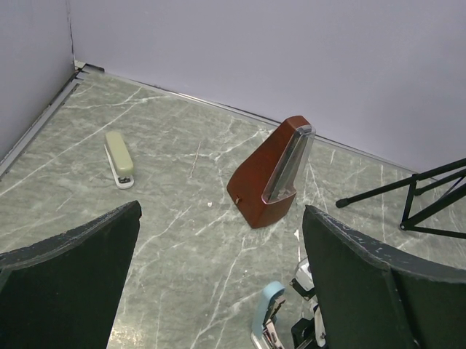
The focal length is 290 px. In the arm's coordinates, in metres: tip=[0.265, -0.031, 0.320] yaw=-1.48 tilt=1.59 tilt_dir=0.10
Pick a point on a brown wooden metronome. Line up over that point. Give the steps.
Brown wooden metronome: at (261, 189)
Going straight down, the gripper lands at: (150, 334)
Gap right in the image ≈ 0.132 m
Gap up in the image ≈ 0.213 m
Image right, in the arm's axes = (cos(yaw), sin(yaw)) = (cos(-1.48), sin(-1.48)) = (0.091, -0.996)
Image up, in the arm's axes = (-sin(yaw), cos(yaw)) = (0.996, 0.091)
Move = gap right × image right + gap up × image up = 0.132 × (0.091, -0.996) + 0.213 × (0.996, 0.091) = (0.224, -0.112) m
New position = tip + move = (0.265, -0.031) + (0.224, -0.112) = (0.489, -0.143) m
Length of the move = √(0.224² + (-0.112)²) = 0.250 m
Lined up to begin with (within 0.02 m)? 0.250 ≥ 0.02, so no
